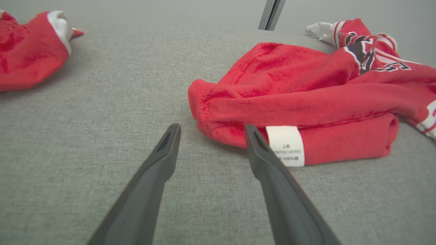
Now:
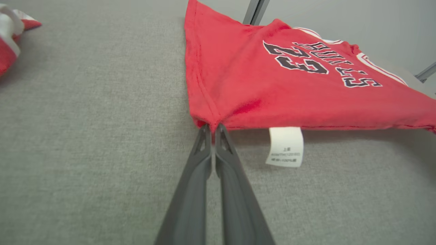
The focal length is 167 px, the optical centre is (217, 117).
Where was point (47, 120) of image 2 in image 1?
[96, 107]
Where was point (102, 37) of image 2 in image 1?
[136, 41]
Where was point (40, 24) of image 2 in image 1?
[82, 33]
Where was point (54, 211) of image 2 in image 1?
[105, 181]
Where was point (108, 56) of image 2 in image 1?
[143, 56]
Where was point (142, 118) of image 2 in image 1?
[177, 105]
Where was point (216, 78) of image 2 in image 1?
[241, 70]
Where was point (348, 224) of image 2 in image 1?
[386, 203]
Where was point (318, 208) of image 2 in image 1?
[353, 186]
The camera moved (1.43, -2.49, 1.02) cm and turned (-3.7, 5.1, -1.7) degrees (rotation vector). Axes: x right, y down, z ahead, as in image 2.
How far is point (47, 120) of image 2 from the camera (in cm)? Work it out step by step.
Same point in image 1: (96, 107)
Lens distortion: too large to triangulate
Depth by eye ~ 13.0 cm
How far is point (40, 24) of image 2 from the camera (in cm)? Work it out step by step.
Same point in image 1: (82, 33)
Lens distortion: too large to triangulate
Depth by eye ~ 20.3 cm
